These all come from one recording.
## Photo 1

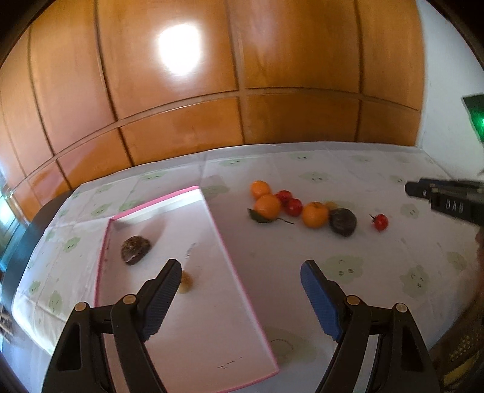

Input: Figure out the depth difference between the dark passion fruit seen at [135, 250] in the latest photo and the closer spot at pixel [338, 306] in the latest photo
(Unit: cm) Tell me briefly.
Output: About 16.3 centimetres further away.
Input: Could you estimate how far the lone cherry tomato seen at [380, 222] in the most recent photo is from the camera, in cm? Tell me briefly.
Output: Depth: 23.5 centimetres.
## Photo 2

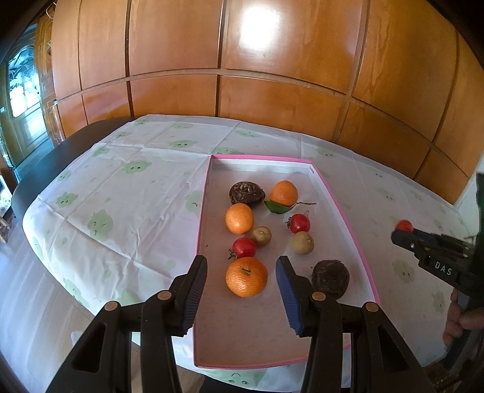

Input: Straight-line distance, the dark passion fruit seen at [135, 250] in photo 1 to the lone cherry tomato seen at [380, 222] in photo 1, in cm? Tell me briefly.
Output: Close to 37.4 centimetres.
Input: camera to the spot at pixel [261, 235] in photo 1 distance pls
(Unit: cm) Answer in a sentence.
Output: Its depth is about 26.6 centimetres.
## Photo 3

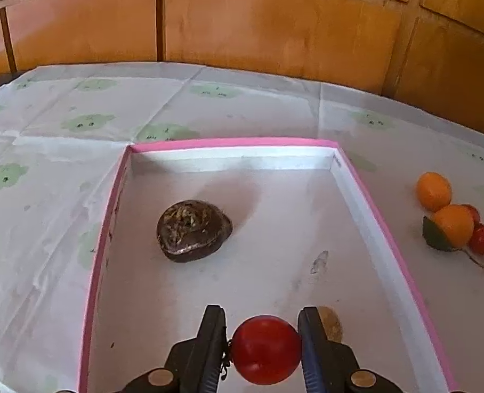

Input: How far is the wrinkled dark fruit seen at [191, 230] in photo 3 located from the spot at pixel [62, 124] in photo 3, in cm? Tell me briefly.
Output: Roughly 27.1 centimetres in a straight line.
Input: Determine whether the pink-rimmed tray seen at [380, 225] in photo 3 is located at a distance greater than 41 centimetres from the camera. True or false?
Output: False
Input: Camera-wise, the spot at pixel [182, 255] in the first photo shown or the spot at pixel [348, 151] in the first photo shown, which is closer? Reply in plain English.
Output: Going with the spot at pixel [182, 255] in the first photo shown.
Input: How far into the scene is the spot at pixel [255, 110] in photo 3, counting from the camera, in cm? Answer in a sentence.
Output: The spot at pixel [255, 110] in photo 3 sits about 38.8 centimetres away.
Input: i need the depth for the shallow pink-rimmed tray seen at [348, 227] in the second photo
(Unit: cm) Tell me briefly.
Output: About 22.0 centimetres.
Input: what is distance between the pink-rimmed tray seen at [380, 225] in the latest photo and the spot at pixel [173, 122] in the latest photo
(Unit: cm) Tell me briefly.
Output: 24.5 centimetres or so.
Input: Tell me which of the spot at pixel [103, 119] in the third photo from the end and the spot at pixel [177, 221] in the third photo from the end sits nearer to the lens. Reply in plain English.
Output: the spot at pixel [177, 221] in the third photo from the end
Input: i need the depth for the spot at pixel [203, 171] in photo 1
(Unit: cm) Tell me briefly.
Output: Around 42.4 centimetres.
